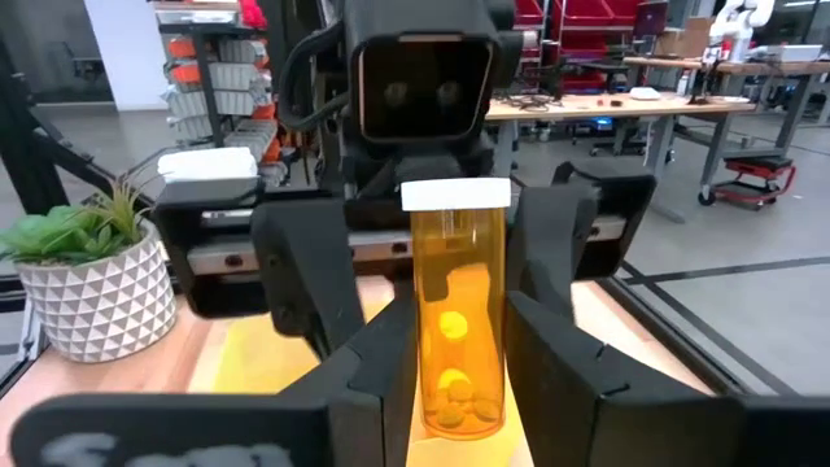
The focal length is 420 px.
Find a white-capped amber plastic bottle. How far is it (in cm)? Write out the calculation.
Pixel: (457, 206)
Edges: (456, 179), (456, 439)
Size in the image = 439 - 179 = 260 px
Actual size ~ 6.1 cm
Depth = focal length * actual size / size in the image = 420 * 6.1 / 260 = 9.9 cm
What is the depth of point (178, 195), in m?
0.135
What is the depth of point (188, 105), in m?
2.332
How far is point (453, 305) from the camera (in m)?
0.097
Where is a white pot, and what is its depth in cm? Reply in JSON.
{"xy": [101, 300], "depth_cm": 43.9}
